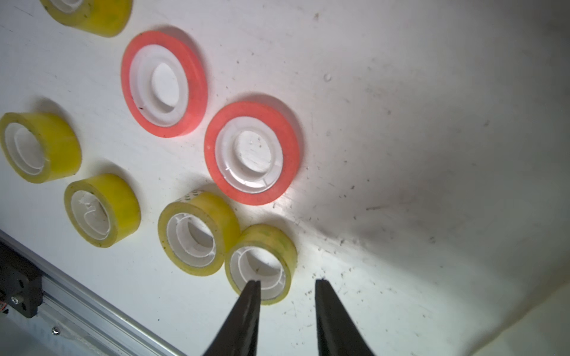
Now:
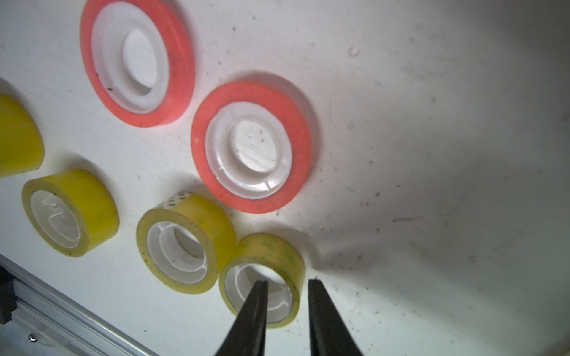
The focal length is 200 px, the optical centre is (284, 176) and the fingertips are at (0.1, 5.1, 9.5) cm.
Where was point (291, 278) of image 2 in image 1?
[284, 258]
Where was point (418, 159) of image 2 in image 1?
[382, 158]
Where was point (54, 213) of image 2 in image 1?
[88, 210]
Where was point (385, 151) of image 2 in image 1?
[356, 152]
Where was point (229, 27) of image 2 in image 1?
[234, 61]
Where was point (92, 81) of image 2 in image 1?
[127, 102]
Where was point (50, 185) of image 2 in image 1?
[88, 185]
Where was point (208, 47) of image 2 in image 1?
[218, 75]
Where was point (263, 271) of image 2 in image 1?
[261, 255]
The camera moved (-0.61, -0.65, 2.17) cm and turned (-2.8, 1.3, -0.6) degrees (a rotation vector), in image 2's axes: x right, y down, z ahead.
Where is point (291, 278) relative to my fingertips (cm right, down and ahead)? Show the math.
Same point in image 1: (284, 258)
Lens distortion: small
With the camera's turn undone = (284, 258) rotated by (2.8, -1.3, 0.6) degrees = (279, 247)
Shift in y = 247 − 278 = -31 px
Pixels from centre = 247 − 176 = 71 px
Depth = (focal length × move down − pixels from centre × move ahead) ÷ shift = (200 × (-0.65) − 71 × 2.17) ÷ (-31) = (-130 − 154.07) ÷ (-31) = -284.07 ÷ (-31) = 9.2 cm
Right of the camera ≈ 0.3 cm
Down from the camera ≈ 4.4 cm
Offset = (right, down, depth) − fingertips = (0.3, 4.4, 9.2) − (0.1, 5.1, 9.5) = (0.2, -0.7, -0.3) cm
Between the fingers? yes
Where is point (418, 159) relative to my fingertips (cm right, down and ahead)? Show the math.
Same point in image 1: (382, 158)
Lens distortion: small
With the camera's turn undone = (382, 158) rotated by (2.8, -1.3, 0.6) degrees = (377, 149)
Shift in x = 377 − 418 = -41 px
Pixels from centre = 377 − 284 = 93 px
Depth = (focal length × move right − pixels from centre × move ahead) ÷ shift = (200 × (-0.61) − 93 × 2.17) ÷ (-41) = (-122 − 201.81) ÷ (-41) = -323.81 ÷ (-41) = 7.9 cm
Right of the camera = (x − centre x) × depth ÷ focal length = (418 − 284) × 7.9 ÷ 200 = 5.3 cm
Down from the camera = (y − centre y) × depth ÷ focal length = (159 − 176) × 7.9 ÷ 200 = -0.7 cm
Offset = (right, down, depth) − fingertips = (5.3, -0.7, 7.9) − (0.1, 5.1, 9.5) = (5.2, -5.8, -1.6) cm
Between the fingers? no
